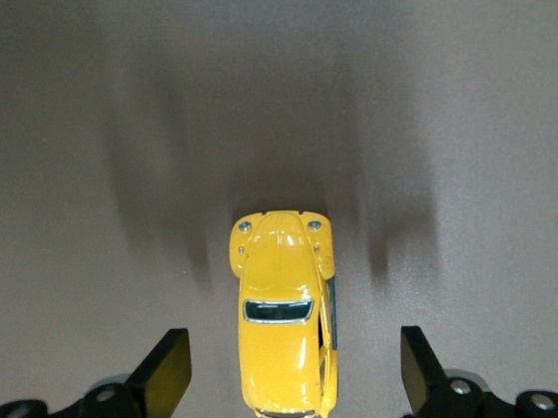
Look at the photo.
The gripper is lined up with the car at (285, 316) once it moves 0.4 cm to the left and 1.2 cm up.
